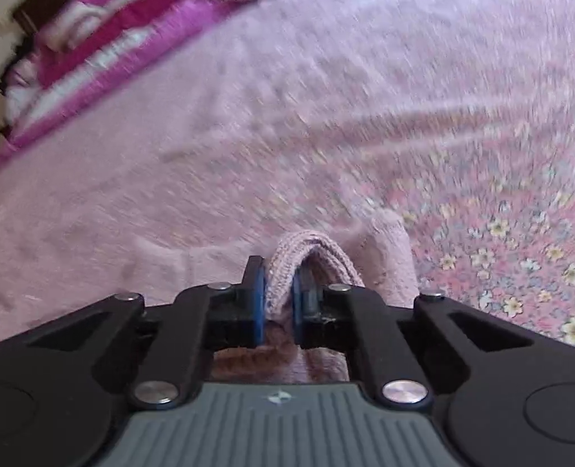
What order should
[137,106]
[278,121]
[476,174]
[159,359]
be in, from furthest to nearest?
[137,106] → [278,121] → [476,174] → [159,359]

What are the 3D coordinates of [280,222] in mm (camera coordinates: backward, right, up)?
(-286, -5, 7)

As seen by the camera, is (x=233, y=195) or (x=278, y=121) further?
(x=278, y=121)

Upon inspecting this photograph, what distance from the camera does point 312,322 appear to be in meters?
0.099

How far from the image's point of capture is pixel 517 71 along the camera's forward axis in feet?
0.947

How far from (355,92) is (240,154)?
0.125 m

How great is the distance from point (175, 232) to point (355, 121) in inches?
6.74

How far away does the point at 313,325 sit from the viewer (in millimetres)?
99

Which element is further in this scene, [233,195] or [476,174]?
[233,195]

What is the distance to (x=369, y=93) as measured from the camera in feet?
1.220

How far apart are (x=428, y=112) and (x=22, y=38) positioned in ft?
7.724

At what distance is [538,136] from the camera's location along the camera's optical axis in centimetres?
22.8

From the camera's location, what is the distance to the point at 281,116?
412 mm

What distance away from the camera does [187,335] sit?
0.256ft

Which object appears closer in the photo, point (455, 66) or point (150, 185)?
point (455, 66)

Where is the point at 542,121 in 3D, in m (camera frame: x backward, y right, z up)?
(-0.234, 0.168, 0.067)

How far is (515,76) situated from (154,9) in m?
1.451

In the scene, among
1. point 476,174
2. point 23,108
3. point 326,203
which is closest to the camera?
point 476,174

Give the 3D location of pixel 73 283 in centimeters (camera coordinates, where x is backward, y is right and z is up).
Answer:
(-35.1, -19.4, -5.1)

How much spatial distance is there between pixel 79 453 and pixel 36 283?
419 mm

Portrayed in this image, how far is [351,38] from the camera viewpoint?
512mm

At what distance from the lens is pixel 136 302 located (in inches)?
3.57

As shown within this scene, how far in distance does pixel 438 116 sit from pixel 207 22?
92.3cm
